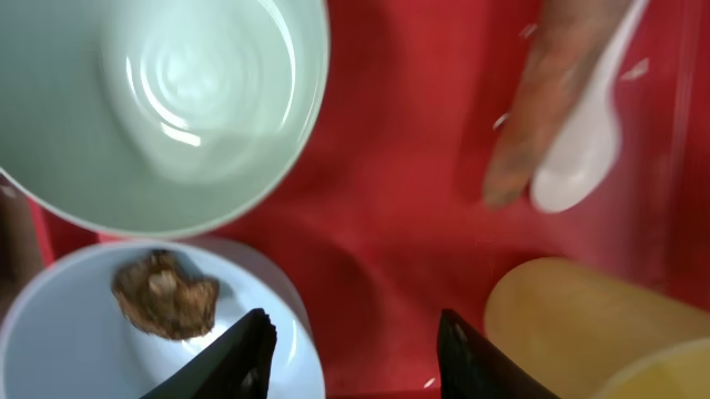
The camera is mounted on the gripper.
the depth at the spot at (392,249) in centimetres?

Maybe 17 centimeters.

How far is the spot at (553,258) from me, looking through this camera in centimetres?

16 centimeters, roughly.

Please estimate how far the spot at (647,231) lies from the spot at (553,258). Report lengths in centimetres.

5 centimeters or so.

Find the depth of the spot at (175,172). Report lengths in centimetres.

Looks like 16 centimeters.

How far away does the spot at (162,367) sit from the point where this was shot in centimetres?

The camera is 17 centimeters from the spot at (162,367).

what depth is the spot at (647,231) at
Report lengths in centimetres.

Roughly 17 centimeters.

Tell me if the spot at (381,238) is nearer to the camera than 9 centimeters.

no

